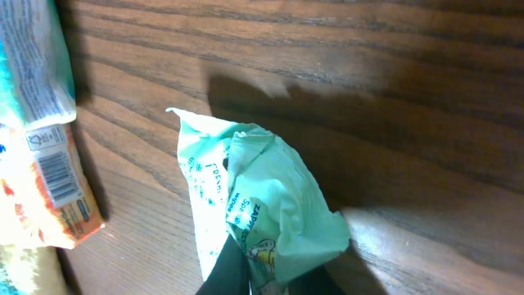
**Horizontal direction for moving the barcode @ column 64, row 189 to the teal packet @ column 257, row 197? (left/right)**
right

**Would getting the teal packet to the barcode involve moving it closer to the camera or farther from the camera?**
farther

